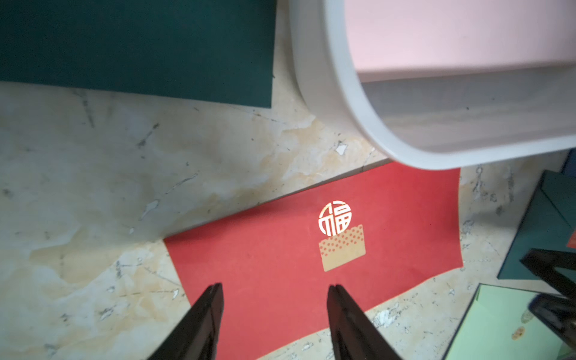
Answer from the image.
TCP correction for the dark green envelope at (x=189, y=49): Left: 4.6 centimeters, up: 9.7 centimeters
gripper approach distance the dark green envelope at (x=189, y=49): 5.7 centimeters
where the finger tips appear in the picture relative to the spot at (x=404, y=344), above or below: Above
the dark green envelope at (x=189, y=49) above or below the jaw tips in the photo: Above
